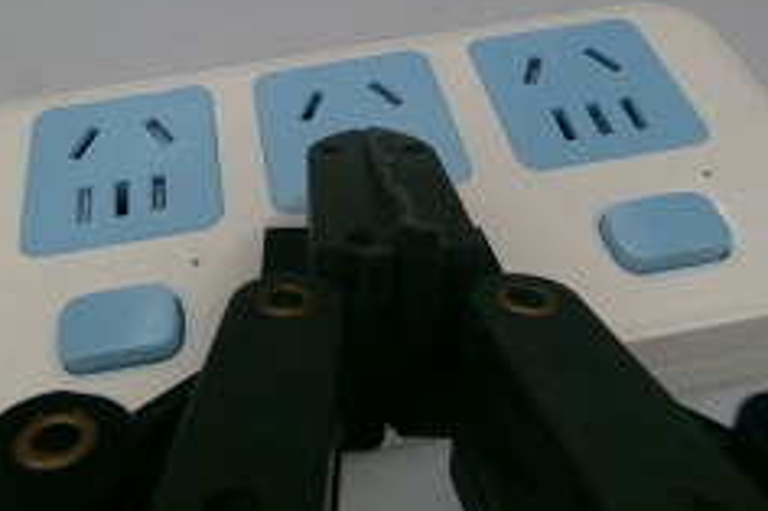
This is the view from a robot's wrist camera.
Straight-line distance, the blue switch button at 668,232 to the power strip at 50,245? Answer in a sentence.
=> A straight line from the blue switch button at 668,232 to the power strip at 50,245 would be 98 millimetres long.
Give me the longest visible dimension of the blue switch button at 668,232. Answer in a sentence.
=> The estimate for the length of the blue switch button at 668,232 is 19 millimetres.
Any idea how wide the blue switch button at 668,232 is? Answer in a sentence.
=> The span of the blue switch button at 668,232 from edge to edge is 12 millimetres.
